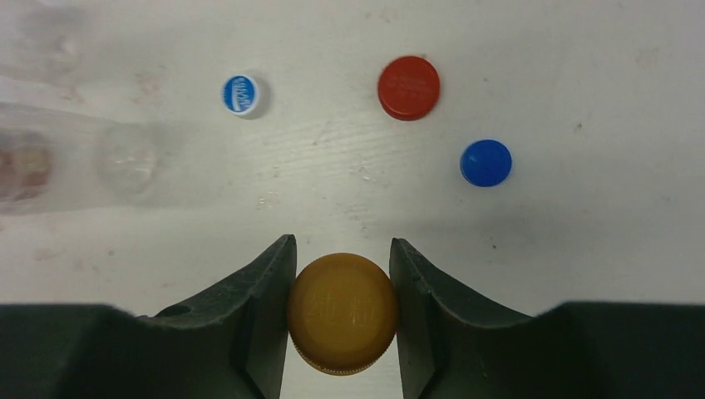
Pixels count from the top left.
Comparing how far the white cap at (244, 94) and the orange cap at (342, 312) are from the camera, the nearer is the orange cap.
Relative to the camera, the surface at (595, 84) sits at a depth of 9 inches.
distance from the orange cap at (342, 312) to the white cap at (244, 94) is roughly 7 inches
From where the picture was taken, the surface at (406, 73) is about 9 inches away.
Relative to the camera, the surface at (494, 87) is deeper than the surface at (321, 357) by 4 inches.
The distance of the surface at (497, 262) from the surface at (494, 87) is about 4 inches.
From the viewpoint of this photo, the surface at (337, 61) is 10 inches away.
